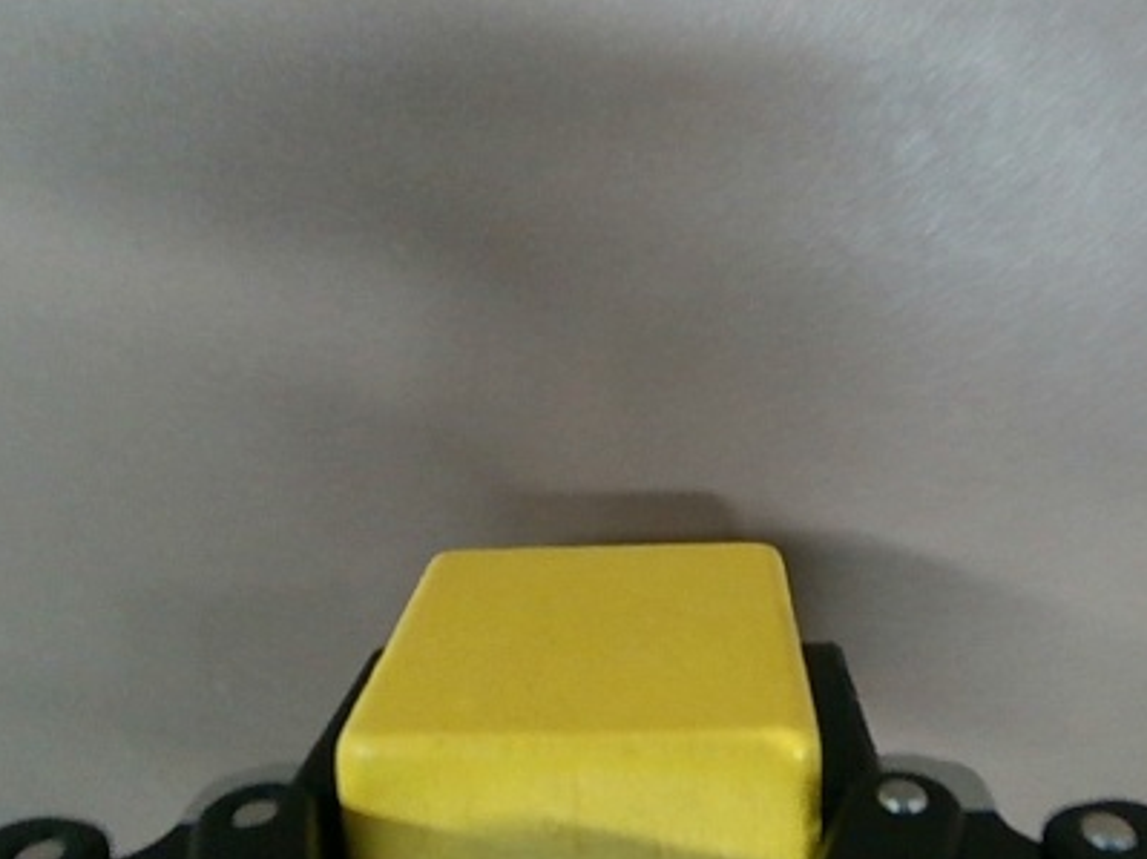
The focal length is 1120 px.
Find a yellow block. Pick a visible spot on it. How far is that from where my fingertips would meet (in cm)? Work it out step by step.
Where the fingertips would meet: at (606, 699), depth ≈ 16.4 cm
Yellow block: at (579, 751), depth ≈ 11.1 cm
Forward = object depth - fingertip depth = 11.1 - 16.4 = -5.3 cm
Right of the fingertips ≈ 0.1 cm
Down from the fingertips ≈ -1.4 cm
Straight-line distance = √(forward² + right² + down²) = √((-5.3)² + 0.1² + (-1.4)²) = 5.5 cm
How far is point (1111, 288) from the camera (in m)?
0.167
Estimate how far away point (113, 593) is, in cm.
17.6
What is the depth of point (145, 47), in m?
0.162
